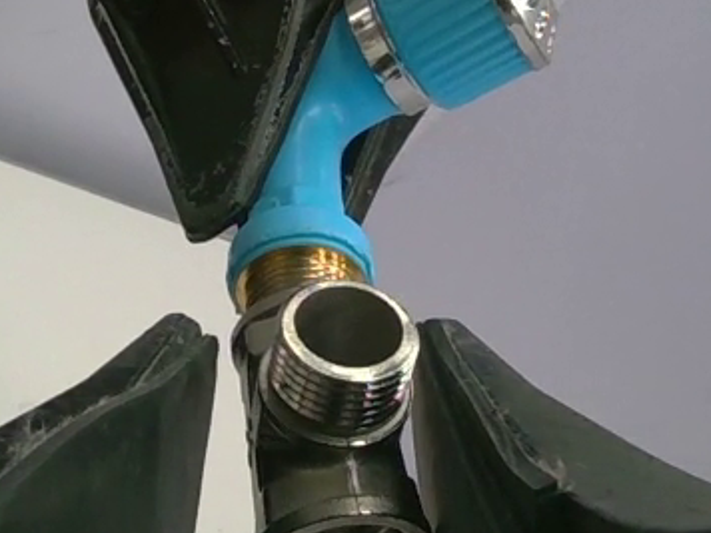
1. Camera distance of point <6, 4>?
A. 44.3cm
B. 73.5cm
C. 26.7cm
B
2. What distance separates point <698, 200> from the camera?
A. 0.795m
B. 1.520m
A
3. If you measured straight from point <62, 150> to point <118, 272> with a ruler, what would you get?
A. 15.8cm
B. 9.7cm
A
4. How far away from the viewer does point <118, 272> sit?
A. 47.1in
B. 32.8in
B
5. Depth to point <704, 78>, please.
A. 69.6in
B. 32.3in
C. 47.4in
B
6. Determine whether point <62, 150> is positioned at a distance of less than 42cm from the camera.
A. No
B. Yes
A
